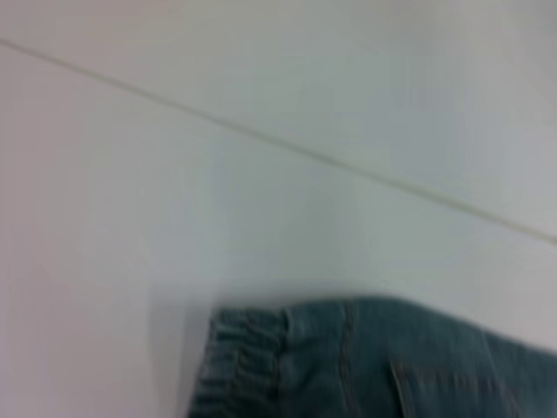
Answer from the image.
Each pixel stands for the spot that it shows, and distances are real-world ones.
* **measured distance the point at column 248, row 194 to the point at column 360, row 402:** 147 millimeters
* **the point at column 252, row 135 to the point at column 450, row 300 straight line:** 195 millimeters
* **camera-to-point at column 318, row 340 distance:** 312 millimeters
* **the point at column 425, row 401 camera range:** 343 millimeters
